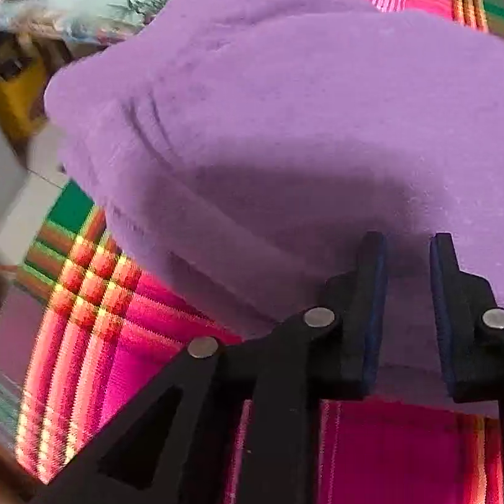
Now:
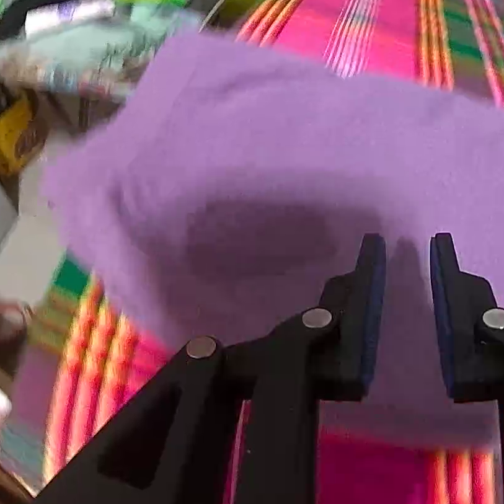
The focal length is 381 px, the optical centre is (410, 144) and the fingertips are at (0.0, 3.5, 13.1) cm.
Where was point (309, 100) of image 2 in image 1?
[345, 31]
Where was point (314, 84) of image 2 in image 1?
[352, 16]
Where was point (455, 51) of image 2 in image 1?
[491, 12]
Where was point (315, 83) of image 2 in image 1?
[353, 15]
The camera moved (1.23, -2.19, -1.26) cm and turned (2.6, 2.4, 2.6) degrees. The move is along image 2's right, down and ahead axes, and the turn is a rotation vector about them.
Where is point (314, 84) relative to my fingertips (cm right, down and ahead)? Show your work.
Match in image 1: (352, 16)
Lens distortion: too large to triangulate
Depth by eye ≈ 19.0 cm
Right of the camera ≈ -4.9 cm
Down from the camera ≈ -3.1 cm
From the fingertips = (right, down, depth) - fingertips = (-4.9, -3.1, 19.0) - (0.0, 3.5, 13.1) = (-4.9, -6.6, 5.9) cm
If I closed now, would that point be between the fingertips? no
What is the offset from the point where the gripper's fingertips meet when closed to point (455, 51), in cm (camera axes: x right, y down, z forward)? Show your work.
Match in image 1: (491, 12)
Lens distortion: too large to triangulate
Depth by eye ≈ 34.9 cm
Right of the camera ≈ 4.3 cm
Down from the camera ≈ -8.8 cm
From the fingertips = (right, down, depth) - fingertips = (4.3, -8.8, 34.9) - (0.0, 3.5, 13.1) = (4.3, -12.3, 21.8) cm
If I closed now, would that point be between the fingertips? no
